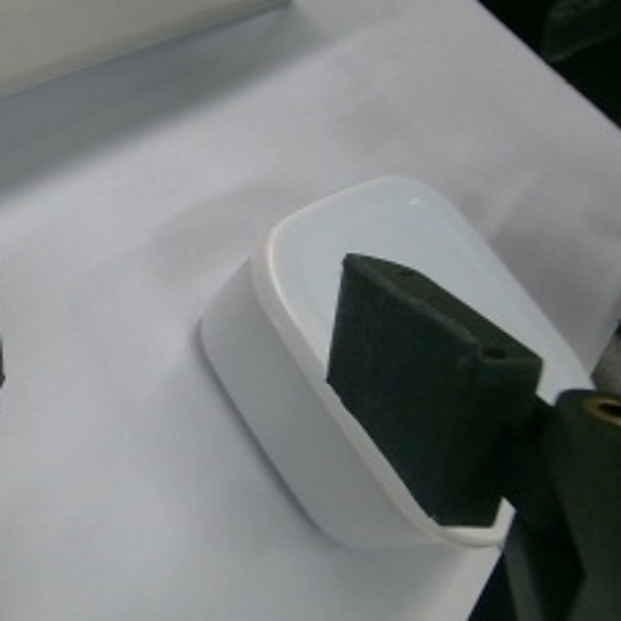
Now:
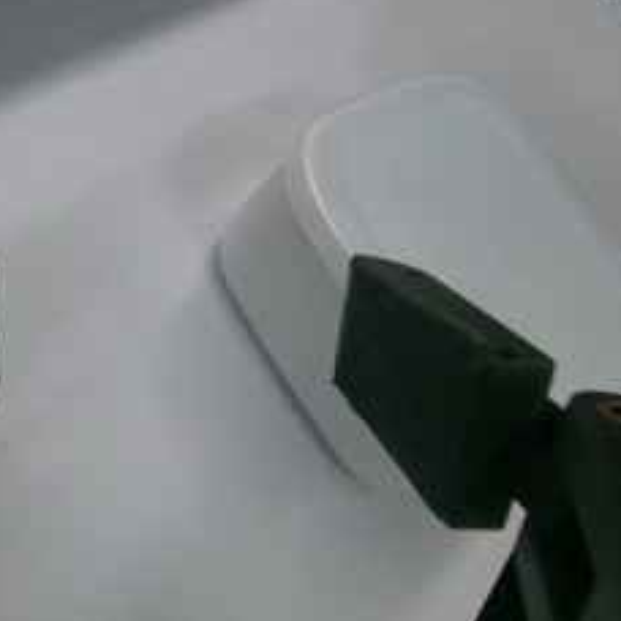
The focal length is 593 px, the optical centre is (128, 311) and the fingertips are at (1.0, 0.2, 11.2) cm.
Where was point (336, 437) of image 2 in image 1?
[308, 496]
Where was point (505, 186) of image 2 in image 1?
[448, 275]
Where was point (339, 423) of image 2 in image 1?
[309, 483]
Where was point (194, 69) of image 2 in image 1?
[178, 165]
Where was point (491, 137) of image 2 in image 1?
[436, 233]
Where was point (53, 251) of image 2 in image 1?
[51, 328]
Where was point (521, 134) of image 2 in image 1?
[463, 230]
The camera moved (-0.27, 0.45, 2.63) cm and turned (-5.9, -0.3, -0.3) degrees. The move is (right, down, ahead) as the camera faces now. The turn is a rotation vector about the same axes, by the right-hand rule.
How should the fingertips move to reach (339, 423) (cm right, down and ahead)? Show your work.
In image 1: (309, 483)
Lens distortion: small
With the camera's turn undone = (309, 483) rotated by (5.9, 0.3, 0.3) degrees = (307, 420)
Shift in x = 307 - 339 = -32 px
Pixels from centre = 307 - 128 = 179 px
Depth = (focal length * move right - pixels from centre * move ahead) / shift = (593 * (-0.27) - 179 * 2.63) / (-32) = (-160.11 - 470.77) / (-32) = -630.88 / (-32) = 19.7 cm
Right of the camera = (x - centre x) * depth / focal length = (339 - 128) * 19.7 / 593 = 7.0 cm
Down from the camera = (y - centre y) * depth / focal length = (423 - 311) * 19.7 / 593 = 3.7 cm
From the fingertips = (right, down, depth) - fingertips = (7.0, 3.7, 19.7) - (1.0, 0.2, 11.2) = (6.0, 3.5, 8.5) cm
Between the fingers? no
